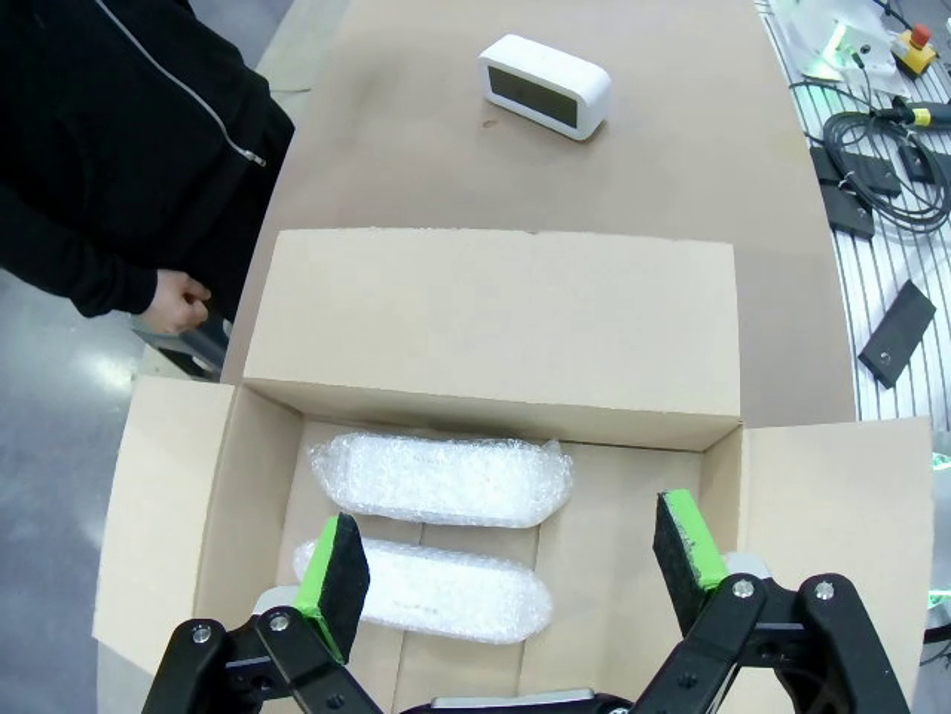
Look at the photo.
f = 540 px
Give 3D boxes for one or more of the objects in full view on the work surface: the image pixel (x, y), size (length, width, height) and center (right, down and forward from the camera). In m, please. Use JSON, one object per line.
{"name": "white digital clock", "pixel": [566, 94], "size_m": [0.135, 0.056, 0.072], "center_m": [0.073, -0.272, 0.505]}

